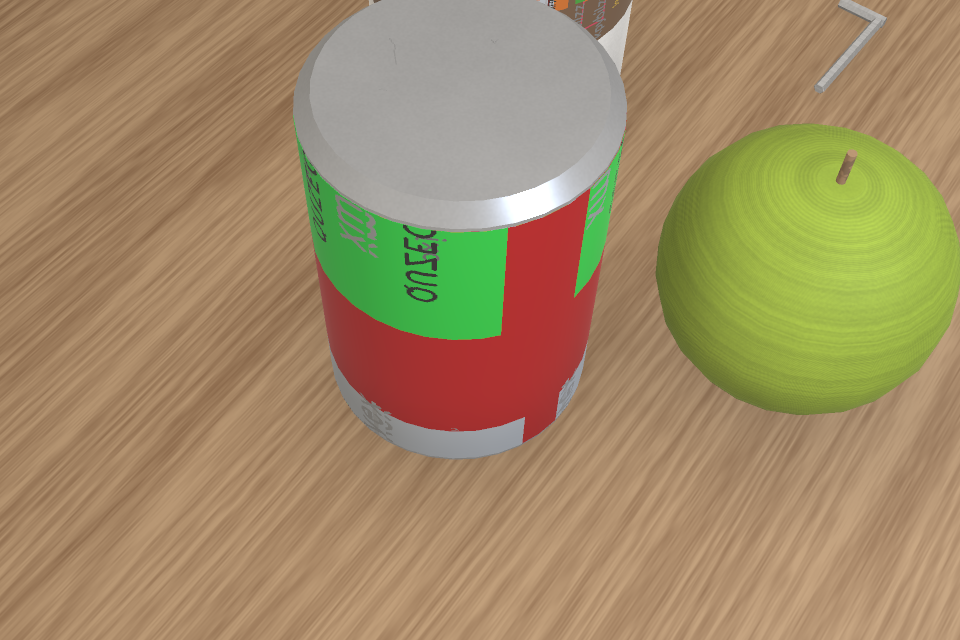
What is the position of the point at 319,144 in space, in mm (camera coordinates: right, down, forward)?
(-34, -37, 248)

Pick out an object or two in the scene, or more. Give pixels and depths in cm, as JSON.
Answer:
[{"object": "can", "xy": [459, 213], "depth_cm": 23.9}]

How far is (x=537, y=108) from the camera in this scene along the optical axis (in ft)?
0.830

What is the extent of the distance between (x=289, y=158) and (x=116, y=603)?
0.514 ft

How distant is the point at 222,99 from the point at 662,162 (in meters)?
0.152

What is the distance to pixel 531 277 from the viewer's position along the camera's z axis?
0.259 meters

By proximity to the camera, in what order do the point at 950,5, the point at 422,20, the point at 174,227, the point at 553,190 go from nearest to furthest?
the point at 553,190 → the point at 422,20 → the point at 174,227 → the point at 950,5

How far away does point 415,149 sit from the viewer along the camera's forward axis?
246 mm

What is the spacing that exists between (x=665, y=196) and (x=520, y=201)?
0.505ft

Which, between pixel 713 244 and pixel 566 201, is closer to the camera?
pixel 566 201

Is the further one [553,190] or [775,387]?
[775,387]

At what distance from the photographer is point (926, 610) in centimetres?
30.6

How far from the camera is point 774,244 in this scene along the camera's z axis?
287 millimetres

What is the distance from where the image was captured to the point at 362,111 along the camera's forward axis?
0.252 meters

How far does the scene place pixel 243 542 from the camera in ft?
1.027

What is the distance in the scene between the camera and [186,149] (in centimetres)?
39.1

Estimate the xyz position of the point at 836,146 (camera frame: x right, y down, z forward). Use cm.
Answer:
(9.1, -4.4, 30.0)

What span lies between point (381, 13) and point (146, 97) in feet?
0.536
